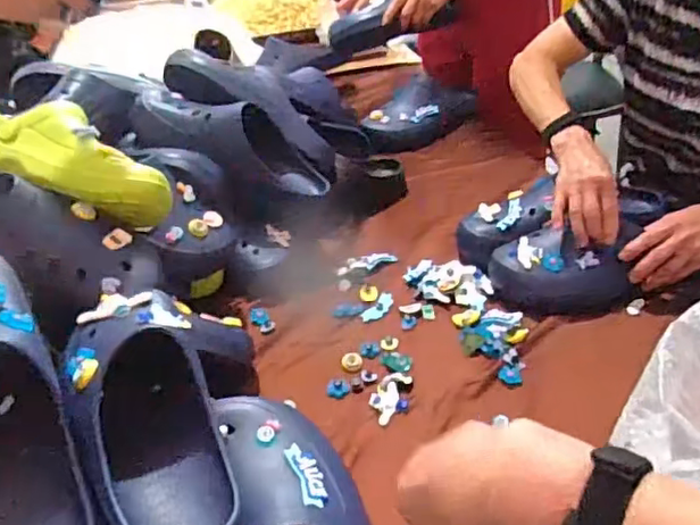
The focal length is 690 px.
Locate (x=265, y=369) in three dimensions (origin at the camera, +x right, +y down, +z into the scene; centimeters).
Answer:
(-10.0, 12.7, 82.0)

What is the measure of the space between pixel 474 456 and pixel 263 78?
790 mm

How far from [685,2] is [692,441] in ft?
2.254

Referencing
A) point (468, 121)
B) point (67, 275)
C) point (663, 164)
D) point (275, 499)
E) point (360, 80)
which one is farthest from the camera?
point (360, 80)

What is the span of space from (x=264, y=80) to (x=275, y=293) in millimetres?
329

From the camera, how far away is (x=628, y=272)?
2.816ft

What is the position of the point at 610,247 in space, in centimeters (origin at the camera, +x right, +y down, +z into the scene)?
(32.3, -1.9, 85.5)

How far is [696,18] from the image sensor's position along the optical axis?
0.921 m

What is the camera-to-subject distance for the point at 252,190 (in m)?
0.943

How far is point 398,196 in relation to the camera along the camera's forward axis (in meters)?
1.162

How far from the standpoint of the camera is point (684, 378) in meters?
0.520

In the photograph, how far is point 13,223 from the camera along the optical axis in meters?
0.656

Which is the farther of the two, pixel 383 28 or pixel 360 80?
pixel 360 80

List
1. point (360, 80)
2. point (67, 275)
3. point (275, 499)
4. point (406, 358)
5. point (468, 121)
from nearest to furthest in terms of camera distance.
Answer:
1. point (275, 499)
2. point (67, 275)
3. point (406, 358)
4. point (468, 121)
5. point (360, 80)

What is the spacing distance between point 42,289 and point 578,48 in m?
0.788

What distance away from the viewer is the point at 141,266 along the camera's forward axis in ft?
2.309

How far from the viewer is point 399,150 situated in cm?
126.0

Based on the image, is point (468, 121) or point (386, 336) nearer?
point (386, 336)

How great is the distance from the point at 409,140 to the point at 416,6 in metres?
0.264

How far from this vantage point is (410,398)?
2.506 ft

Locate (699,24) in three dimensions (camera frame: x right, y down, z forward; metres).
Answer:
(0.465, -0.317, 0.918)

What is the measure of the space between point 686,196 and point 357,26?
0.701 metres

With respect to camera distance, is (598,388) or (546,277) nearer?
(598,388)
